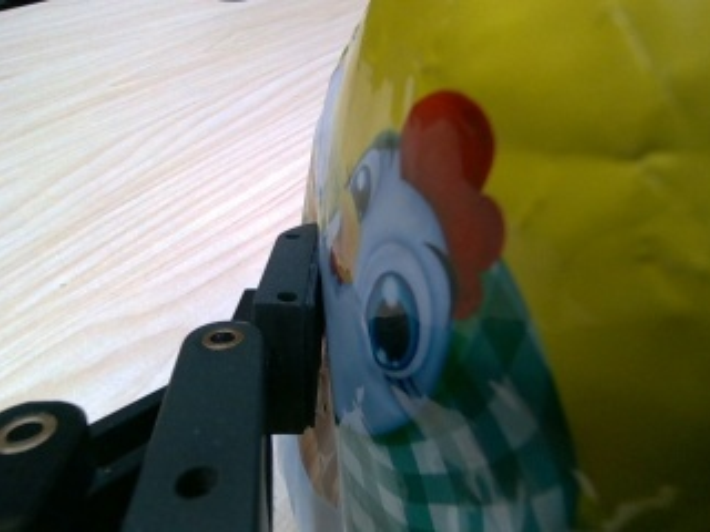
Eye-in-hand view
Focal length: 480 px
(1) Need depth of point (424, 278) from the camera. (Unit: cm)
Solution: Approximately 6.1 centimetres.
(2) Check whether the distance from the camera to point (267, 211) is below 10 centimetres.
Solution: no
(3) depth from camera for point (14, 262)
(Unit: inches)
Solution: Its depth is about 8.0 inches.
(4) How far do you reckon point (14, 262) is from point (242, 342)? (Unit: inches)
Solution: Roughly 7.1 inches in a straight line.
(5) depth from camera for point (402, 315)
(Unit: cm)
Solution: Depth: 6.4 centimetres.
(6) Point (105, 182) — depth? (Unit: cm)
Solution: About 24.2 centimetres.
